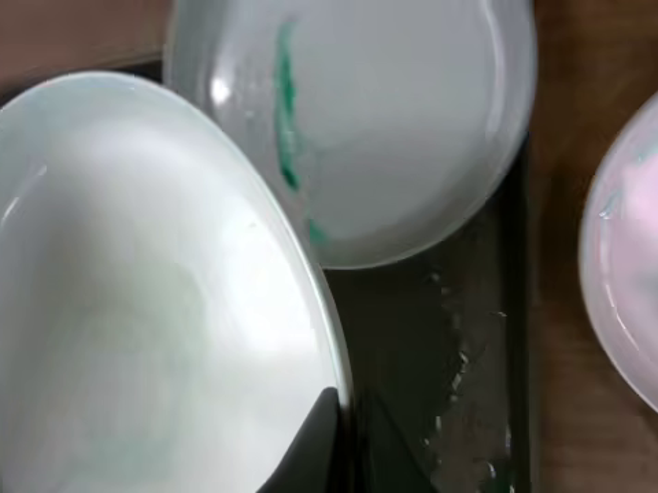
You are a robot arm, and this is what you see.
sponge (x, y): not in frame
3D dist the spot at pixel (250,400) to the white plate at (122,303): 5.3cm
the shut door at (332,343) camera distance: shut door not found
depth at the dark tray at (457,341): 23.2cm
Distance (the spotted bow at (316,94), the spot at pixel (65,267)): no spotted bow visible
